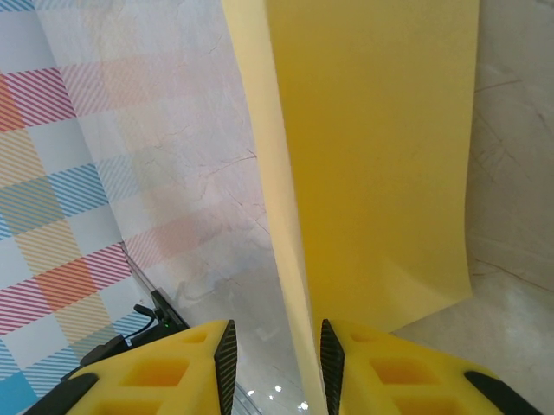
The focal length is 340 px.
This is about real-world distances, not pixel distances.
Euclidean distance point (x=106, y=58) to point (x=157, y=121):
0.106 m
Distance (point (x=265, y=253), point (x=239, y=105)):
0.082 m
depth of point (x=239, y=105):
0.158 m
